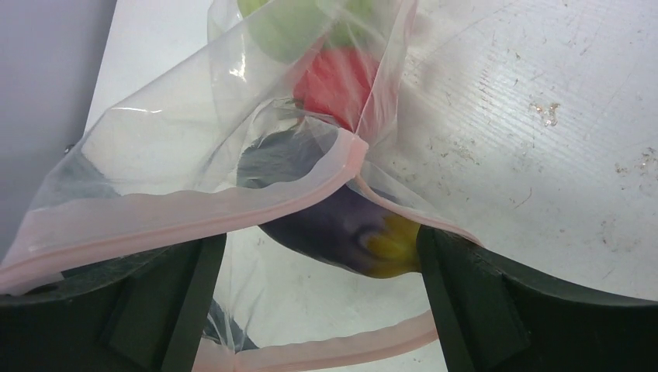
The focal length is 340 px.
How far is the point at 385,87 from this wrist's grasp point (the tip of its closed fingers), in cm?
15.1

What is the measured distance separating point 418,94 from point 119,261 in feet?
0.793

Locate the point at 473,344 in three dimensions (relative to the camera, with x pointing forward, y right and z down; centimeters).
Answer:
(9.5, 4.2, 4.5)

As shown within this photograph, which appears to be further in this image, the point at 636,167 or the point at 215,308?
the point at 215,308

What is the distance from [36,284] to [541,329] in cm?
11.7

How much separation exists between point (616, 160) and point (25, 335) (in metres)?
0.288

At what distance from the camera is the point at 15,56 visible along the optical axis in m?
0.421

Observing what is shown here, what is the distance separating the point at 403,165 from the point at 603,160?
0.440 ft

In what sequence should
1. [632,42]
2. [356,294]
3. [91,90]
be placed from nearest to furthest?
[632,42] < [356,294] < [91,90]

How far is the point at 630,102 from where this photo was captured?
209 mm

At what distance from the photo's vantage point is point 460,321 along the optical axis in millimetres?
104

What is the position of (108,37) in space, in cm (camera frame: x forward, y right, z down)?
(47.3, -31.0, -21.0)

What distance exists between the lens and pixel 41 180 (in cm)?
54.0

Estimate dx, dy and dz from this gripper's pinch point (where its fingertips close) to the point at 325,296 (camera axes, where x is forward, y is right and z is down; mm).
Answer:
(182, 2, 91)

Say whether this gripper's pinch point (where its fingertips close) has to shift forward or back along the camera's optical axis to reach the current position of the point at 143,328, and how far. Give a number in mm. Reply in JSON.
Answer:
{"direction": "back", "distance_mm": 65}

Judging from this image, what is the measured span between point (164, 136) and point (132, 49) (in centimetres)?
13.4

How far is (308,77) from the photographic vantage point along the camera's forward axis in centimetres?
23.9

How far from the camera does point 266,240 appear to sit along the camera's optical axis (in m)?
0.362

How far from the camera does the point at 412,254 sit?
0.480ft

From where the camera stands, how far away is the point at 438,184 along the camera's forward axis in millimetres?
271

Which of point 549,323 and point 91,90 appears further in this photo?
point 91,90

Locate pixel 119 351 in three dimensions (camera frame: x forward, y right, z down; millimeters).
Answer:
(75, -47, 37)

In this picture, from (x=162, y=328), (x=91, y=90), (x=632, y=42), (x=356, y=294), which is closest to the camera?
(x=162, y=328)

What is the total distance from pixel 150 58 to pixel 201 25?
97 millimetres

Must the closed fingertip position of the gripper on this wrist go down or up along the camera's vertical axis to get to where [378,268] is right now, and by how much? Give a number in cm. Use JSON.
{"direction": "down", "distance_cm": 1.8}

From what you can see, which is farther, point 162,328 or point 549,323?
point 162,328

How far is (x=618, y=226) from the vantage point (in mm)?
217
